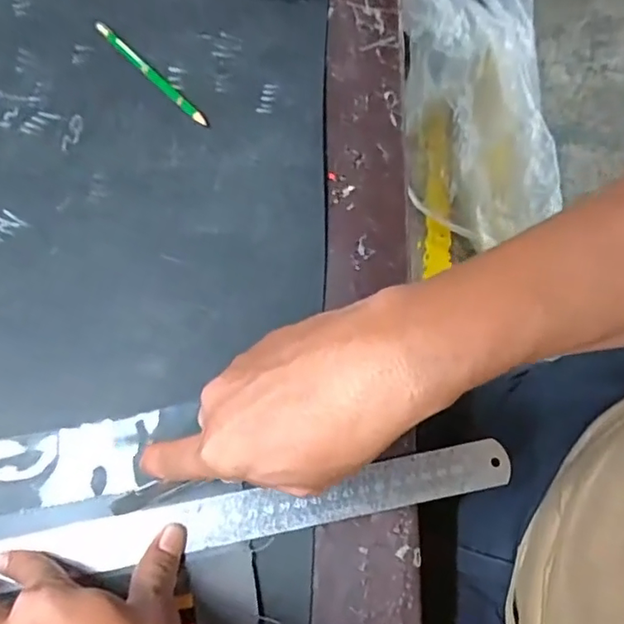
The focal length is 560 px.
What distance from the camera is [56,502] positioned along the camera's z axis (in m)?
0.341

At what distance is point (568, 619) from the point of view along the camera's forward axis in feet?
0.973

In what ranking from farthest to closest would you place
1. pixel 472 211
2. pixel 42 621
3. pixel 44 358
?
1. pixel 472 211
2. pixel 44 358
3. pixel 42 621

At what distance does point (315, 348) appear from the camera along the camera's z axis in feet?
0.797

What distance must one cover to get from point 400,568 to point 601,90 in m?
1.469

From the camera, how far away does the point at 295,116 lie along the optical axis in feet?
1.433

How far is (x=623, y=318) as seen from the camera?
0.254 m

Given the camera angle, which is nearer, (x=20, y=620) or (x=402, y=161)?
(x=20, y=620)

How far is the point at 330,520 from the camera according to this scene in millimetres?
337

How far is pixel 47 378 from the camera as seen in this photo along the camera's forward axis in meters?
0.373

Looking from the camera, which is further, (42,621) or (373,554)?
(373,554)

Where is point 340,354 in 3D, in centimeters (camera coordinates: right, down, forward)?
(1.2, 1.8, 23.4)

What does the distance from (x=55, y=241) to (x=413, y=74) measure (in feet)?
3.309

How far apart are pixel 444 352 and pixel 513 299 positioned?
0.040 m

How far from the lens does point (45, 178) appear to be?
1.363 feet

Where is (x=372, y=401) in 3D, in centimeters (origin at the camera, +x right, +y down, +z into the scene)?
(2.4, 3.7, 22.7)

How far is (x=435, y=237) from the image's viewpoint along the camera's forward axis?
1275 mm

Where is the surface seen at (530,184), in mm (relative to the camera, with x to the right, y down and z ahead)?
(474, -276, 1212)

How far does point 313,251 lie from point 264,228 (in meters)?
0.040

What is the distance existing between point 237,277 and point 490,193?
3.258 ft

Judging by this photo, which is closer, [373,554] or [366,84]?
[373,554]

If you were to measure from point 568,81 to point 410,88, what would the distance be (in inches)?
20.12

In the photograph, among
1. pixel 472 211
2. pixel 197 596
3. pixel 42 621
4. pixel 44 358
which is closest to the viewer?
pixel 42 621
